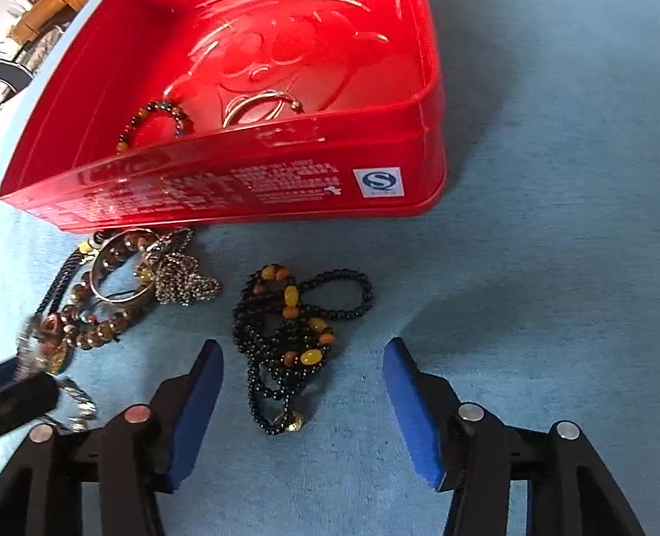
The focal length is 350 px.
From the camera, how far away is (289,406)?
0.392 feet

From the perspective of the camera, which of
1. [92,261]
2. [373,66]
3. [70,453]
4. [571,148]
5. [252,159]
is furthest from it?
[92,261]

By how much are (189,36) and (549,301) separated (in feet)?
0.960

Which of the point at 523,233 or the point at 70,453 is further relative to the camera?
the point at 523,233

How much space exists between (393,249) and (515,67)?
116 millimetres

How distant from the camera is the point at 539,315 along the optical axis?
0.109 metres

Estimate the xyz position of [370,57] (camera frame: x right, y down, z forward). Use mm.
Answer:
(23, -109, 158)

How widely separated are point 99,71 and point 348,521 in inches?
12.68

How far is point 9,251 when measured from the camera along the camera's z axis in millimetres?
221

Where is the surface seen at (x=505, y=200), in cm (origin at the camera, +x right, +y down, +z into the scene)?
(6.9, -2.6, 12.4)

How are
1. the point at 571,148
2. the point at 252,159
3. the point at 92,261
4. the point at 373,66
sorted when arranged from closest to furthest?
the point at 252,159, the point at 571,148, the point at 373,66, the point at 92,261

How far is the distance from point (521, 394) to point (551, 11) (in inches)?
8.51

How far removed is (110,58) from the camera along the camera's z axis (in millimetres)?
202

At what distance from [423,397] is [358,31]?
186 mm

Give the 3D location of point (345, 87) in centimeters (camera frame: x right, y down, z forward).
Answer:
(0.9, -8.9, 15.6)

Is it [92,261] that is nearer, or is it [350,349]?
[350,349]

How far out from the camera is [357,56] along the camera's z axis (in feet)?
0.526

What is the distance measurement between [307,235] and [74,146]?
0.192m

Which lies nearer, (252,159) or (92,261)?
(252,159)

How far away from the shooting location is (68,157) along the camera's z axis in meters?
0.186

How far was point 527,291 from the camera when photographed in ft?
0.370

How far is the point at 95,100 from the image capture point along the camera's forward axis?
0.199m

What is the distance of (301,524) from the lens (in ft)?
0.362
